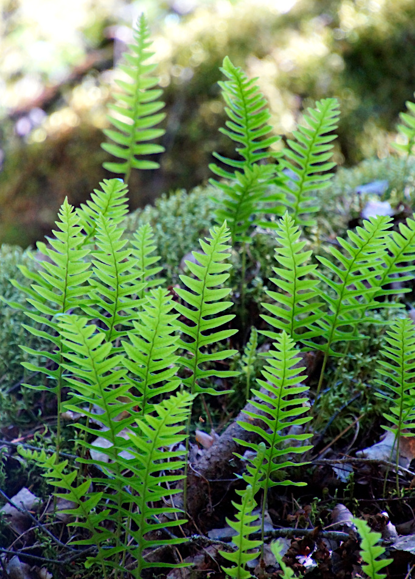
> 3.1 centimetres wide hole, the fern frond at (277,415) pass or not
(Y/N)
N
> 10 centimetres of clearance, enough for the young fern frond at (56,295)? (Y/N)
Y
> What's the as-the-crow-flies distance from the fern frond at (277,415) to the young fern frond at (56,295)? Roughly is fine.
20 centimetres
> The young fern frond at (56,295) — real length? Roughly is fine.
20 centimetres
